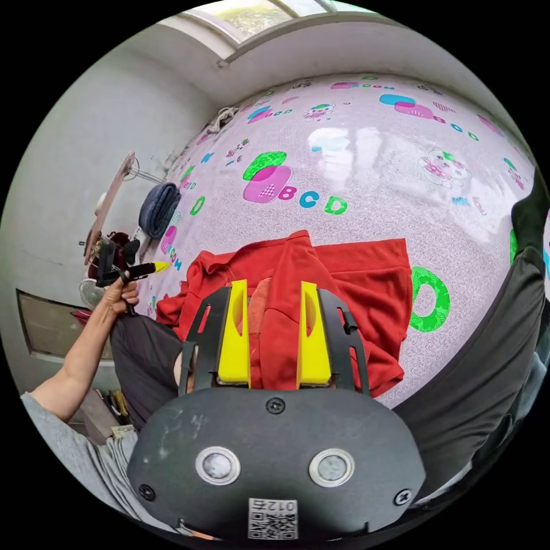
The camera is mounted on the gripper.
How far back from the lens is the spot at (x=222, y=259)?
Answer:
47.7 cm
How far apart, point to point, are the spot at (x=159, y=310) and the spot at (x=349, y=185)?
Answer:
71.1 cm
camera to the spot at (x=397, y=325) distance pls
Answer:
22.8 cm
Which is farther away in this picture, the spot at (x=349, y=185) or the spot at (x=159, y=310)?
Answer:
the spot at (x=159, y=310)
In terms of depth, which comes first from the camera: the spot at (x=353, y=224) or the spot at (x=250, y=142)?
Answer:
the spot at (x=353, y=224)
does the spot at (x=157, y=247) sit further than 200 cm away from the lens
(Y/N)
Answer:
N
